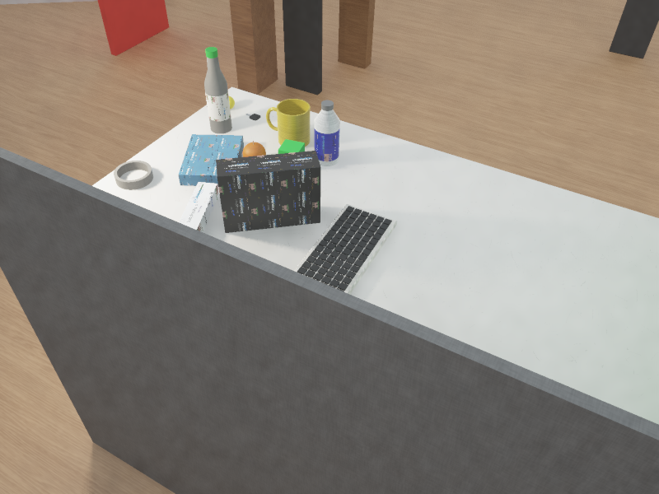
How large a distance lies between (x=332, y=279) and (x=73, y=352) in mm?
681

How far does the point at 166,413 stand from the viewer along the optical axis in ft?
4.417

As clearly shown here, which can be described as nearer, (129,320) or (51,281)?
(129,320)

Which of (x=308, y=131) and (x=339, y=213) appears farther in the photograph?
(x=308, y=131)

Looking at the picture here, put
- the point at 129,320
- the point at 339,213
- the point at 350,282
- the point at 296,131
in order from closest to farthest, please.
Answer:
the point at 129,320
the point at 350,282
the point at 339,213
the point at 296,131

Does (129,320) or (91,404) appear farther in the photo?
(91,404)

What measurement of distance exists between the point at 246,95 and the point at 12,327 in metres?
1.256

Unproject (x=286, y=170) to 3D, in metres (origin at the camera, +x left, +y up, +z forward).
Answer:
(0.091, 0.163, 1.239)

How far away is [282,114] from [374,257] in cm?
48.7

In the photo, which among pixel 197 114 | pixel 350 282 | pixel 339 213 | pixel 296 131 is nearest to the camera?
pixel 350 282

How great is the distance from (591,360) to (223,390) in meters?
0.692

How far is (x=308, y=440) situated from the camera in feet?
3.471

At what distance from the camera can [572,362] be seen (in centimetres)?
108.4

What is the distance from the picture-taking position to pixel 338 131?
1466 millimetres

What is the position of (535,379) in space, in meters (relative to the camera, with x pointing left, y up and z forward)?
(-0.240, -0.154, 0.682)

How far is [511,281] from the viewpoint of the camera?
123.3 cm

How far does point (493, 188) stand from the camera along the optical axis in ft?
4.798

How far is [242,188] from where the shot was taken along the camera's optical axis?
4.100 ft

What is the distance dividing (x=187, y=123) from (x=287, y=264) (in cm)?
63.9

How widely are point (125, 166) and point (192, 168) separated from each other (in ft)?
0.584

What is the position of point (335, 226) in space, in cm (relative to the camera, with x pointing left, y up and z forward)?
(-1.4, 4.6, 132.4)

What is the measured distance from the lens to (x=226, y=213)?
1289 millimetres

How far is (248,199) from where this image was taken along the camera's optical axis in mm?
1274
